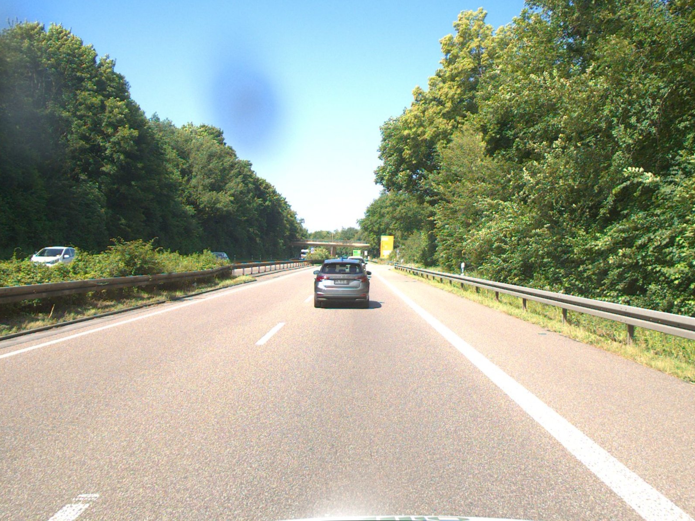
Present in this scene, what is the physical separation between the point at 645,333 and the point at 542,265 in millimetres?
10562

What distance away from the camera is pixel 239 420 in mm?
6732

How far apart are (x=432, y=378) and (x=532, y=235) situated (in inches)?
648

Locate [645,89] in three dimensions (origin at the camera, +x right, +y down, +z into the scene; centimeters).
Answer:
(645, -354, 1493)

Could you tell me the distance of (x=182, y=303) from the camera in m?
22.8

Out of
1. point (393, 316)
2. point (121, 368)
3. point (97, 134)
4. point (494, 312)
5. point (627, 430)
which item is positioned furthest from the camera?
point (97, 134)

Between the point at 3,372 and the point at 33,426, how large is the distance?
338cm

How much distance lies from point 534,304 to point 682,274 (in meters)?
7.78

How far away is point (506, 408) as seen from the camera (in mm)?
7191

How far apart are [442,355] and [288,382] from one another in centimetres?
333

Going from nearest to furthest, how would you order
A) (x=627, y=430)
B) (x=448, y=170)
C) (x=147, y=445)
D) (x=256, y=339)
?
(x=147, y=445)
(x=627, y=430)
(x=256, y=339)
(x=448, y=170)

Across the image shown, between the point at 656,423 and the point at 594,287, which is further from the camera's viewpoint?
the point at 594,287

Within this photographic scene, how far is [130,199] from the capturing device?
71714 millimetres

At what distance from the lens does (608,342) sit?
501 inches

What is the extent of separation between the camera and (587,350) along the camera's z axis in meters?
11.7

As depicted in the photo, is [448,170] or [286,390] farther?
[448,170]

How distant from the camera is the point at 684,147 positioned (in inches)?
625

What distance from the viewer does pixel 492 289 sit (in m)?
27.6

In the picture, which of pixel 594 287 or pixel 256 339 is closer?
pixel 256 339

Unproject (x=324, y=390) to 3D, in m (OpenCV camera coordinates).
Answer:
(-0.27, 1.44, 8.20)

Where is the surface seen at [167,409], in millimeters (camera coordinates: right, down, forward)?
(-1820, 1436, 7169)

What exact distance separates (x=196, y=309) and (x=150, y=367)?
10.6 meters

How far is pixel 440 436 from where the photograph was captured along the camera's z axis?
19.6 feet
